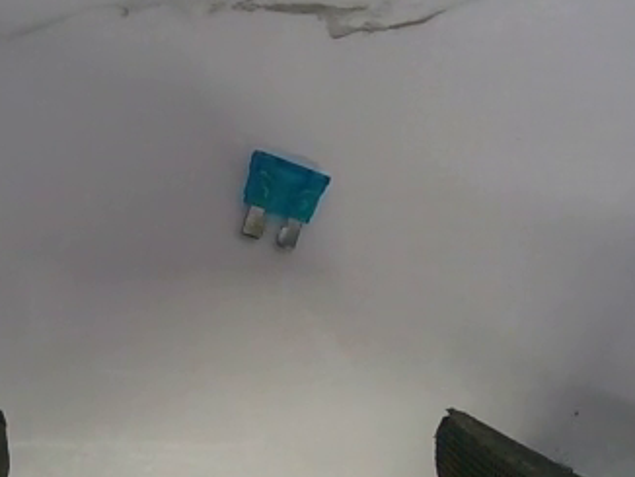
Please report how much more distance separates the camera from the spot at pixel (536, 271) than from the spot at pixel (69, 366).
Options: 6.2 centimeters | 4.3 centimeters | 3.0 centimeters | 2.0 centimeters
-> 6.2 centimeters
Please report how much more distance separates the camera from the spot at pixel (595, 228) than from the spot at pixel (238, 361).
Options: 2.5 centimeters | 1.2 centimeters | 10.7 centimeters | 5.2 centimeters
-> 5.2 centimeters
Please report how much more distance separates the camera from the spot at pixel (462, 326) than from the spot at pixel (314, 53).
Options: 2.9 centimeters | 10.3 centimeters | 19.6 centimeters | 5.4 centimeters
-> 2.9 centimeters
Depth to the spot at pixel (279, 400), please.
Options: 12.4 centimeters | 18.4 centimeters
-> 18.4 centimeters
